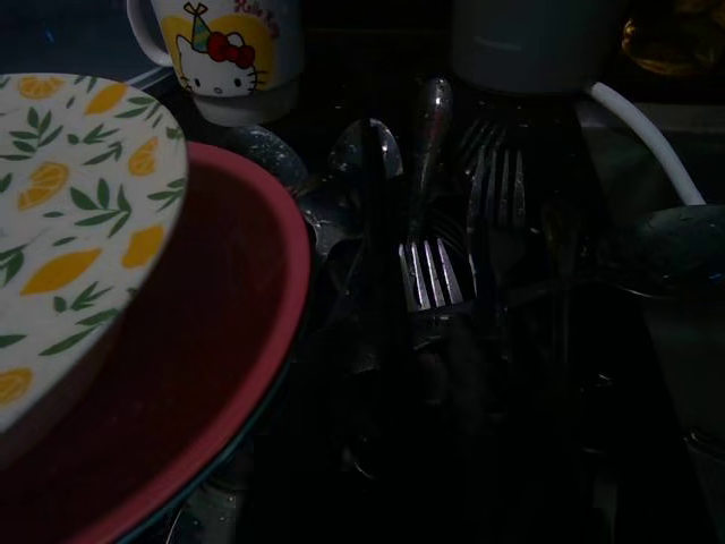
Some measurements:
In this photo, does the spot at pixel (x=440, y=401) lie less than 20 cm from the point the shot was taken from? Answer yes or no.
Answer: Yes.
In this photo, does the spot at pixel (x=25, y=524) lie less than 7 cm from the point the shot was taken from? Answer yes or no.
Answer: No.
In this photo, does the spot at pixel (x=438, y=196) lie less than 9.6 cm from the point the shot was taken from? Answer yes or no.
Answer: No.
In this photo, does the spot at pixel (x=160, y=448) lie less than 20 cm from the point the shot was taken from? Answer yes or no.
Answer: Yes.
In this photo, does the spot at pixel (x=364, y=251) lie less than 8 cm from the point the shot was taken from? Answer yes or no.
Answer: No.
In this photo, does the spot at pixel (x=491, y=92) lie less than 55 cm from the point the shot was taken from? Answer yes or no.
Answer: Yes.
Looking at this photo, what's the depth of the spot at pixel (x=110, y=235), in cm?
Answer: 13.0 cm.
